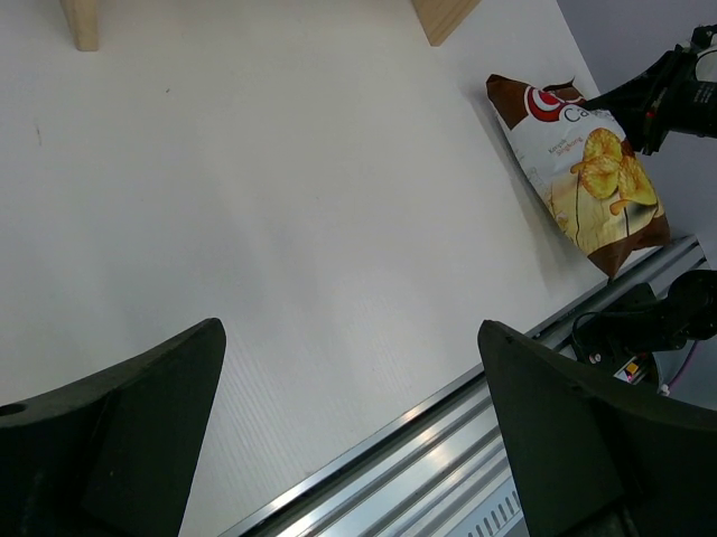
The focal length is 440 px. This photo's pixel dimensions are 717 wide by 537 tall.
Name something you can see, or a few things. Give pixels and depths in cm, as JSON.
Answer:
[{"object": "bag", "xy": [588, 169], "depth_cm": 50.4}]

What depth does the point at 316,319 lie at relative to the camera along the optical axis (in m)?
0.38

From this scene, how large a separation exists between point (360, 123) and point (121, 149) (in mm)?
229

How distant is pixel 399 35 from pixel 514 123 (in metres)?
0.18

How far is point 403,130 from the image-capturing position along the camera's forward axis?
483 mm

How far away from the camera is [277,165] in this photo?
39.9 cm

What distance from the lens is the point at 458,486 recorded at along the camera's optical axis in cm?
40.6

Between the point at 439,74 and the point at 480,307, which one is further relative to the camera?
the point at 439,74

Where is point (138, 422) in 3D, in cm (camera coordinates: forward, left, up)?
(8.9, 4.6, -3.1)

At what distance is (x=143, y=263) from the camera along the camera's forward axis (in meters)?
0.33

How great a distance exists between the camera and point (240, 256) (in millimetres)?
362

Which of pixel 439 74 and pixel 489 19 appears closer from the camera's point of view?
pixel 439 74

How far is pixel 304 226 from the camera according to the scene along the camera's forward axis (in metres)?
0.40

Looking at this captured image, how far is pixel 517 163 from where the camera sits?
1.850 feet

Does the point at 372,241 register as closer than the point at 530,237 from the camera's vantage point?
Yes

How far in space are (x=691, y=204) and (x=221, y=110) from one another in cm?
76.6

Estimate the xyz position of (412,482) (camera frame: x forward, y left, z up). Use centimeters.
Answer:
(38.5, -4.7, -18.7)

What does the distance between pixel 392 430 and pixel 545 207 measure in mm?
358
